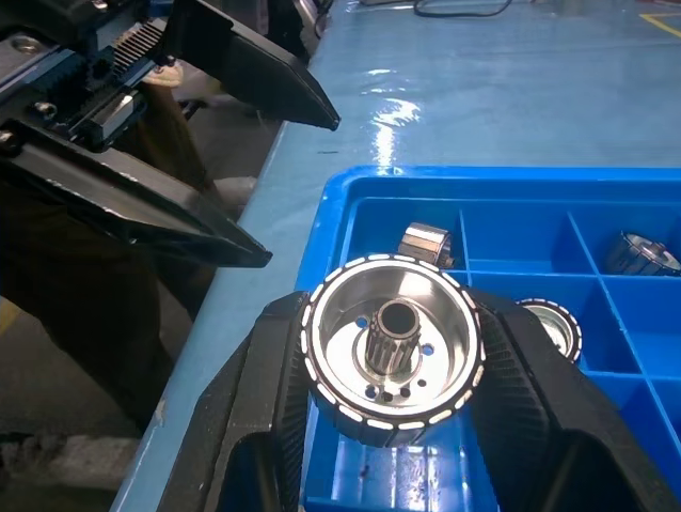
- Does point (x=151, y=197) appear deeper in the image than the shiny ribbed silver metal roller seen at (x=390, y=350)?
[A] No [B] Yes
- B
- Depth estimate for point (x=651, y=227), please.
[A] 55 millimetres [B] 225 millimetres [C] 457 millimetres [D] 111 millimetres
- B
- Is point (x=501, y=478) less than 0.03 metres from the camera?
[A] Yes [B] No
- B
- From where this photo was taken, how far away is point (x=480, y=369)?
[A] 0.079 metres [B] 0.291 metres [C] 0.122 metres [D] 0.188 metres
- A
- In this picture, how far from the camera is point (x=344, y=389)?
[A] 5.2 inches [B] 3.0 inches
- B
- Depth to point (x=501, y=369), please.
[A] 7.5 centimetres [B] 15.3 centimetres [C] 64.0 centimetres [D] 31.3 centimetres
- A
